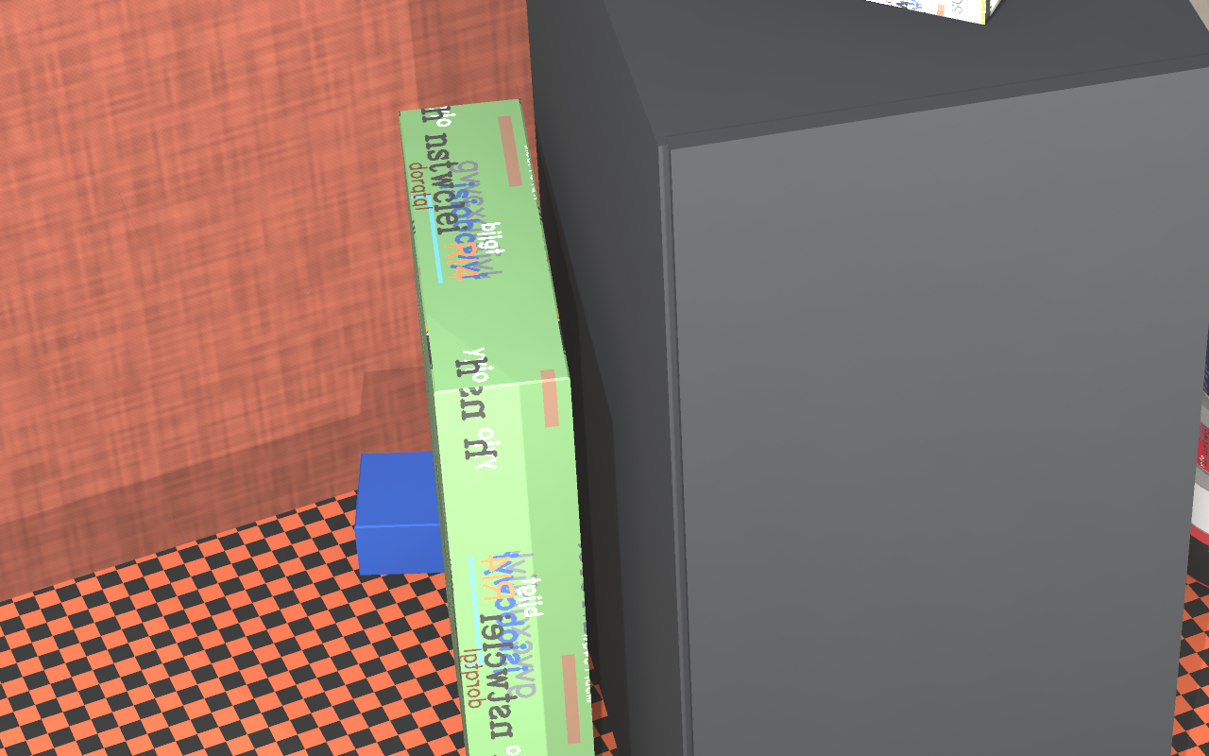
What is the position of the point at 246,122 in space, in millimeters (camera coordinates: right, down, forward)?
(-197, -141, 1853)

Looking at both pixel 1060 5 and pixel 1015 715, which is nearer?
pixel 1060 5

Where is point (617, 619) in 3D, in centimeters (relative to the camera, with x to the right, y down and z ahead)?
(0.6, 10.6, 147.4)

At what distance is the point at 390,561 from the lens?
1646mm

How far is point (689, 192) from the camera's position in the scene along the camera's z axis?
1.155 m

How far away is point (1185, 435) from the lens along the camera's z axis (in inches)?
50.11

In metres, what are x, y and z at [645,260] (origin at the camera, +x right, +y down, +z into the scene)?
(0.015, -0.043, 1.217)

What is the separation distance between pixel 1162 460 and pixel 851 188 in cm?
19.4

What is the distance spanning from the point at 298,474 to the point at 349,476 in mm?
34

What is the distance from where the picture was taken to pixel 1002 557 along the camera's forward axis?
1.293m

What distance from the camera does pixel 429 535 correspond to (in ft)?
5.363

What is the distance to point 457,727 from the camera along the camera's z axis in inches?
61.73

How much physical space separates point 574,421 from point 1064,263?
35.8 centimetres

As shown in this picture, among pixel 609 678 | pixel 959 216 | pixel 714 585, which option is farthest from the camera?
pixel 609 678

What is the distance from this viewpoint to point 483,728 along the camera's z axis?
1.417m

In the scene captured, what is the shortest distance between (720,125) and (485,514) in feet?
0.825

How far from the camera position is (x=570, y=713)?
1418 millimetres

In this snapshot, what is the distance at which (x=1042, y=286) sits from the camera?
1.213m

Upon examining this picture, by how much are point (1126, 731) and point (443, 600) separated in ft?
1.300

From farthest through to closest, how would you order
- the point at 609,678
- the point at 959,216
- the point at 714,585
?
the point at 609,678, the point at 714,585, the point at 959,216

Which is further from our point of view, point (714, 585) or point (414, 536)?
point (414, 536)

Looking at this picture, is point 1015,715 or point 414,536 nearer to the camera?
point 1015,715

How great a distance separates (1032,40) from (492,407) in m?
0.265
